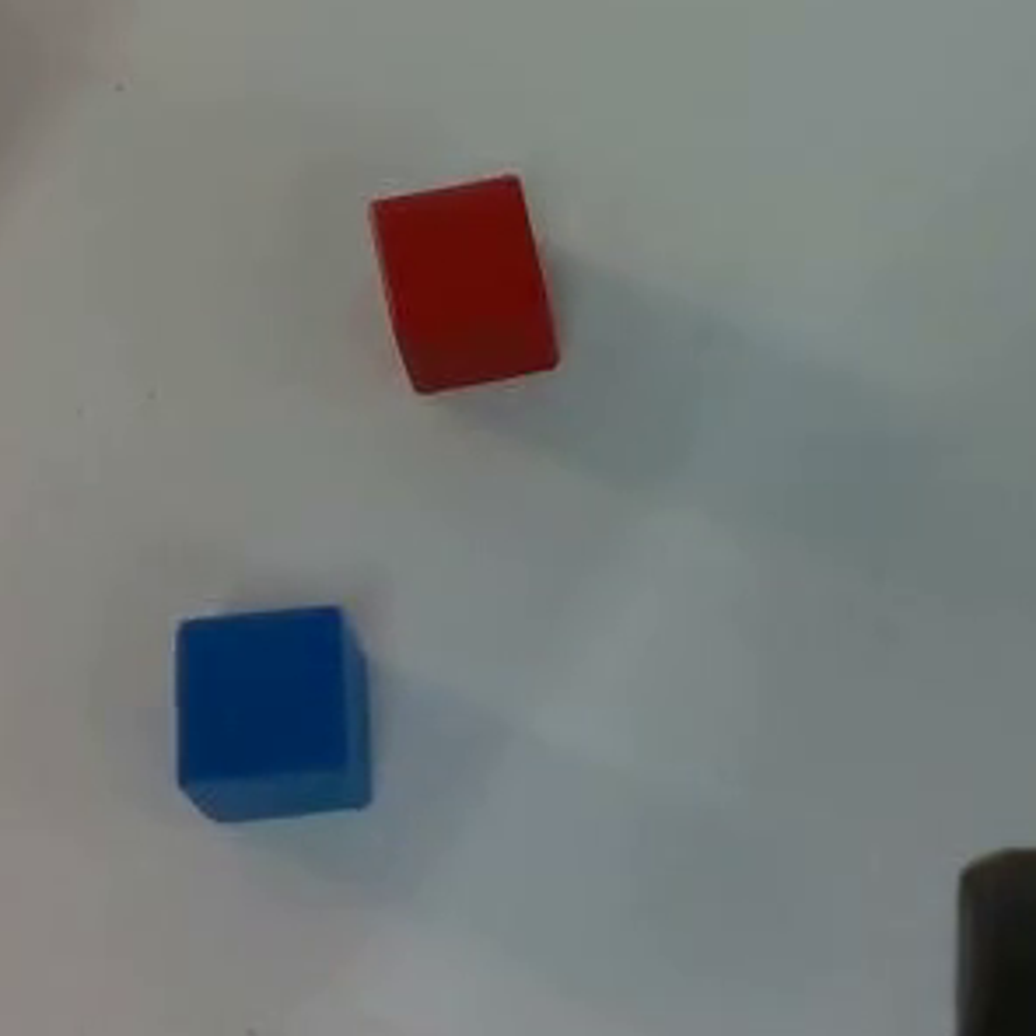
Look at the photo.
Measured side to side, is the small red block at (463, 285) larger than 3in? No
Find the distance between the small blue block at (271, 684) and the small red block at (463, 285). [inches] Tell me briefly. ~3.3in
